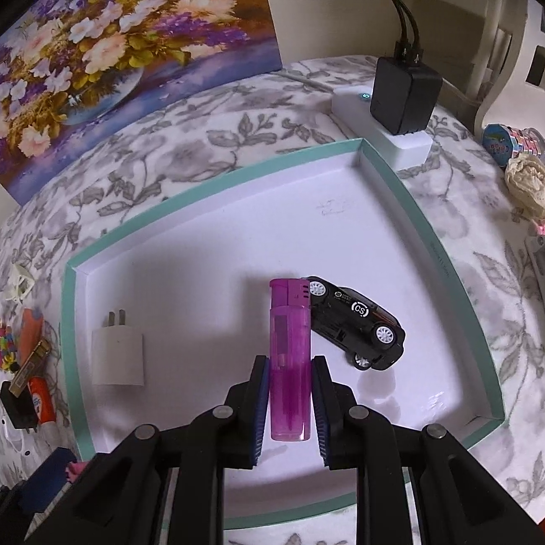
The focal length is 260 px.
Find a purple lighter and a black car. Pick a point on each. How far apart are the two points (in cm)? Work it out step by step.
Purple lighter: at (289, 330), depth ≈ 11.9 cm
Black car: at (360, 323), depth ≈ 13.0 cm
Difference across the image ≈ 3.7 cm
Depth difference = 13.0 - 11.9 = 1.1 cm
Total distance = sqrt(difference across the image^2 + depth difference^2) = sqrt(3.7^2 + 1.1^2) = 3.9 cm
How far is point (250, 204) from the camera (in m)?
0.199
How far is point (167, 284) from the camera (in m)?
0.186
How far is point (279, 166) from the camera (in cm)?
18.4
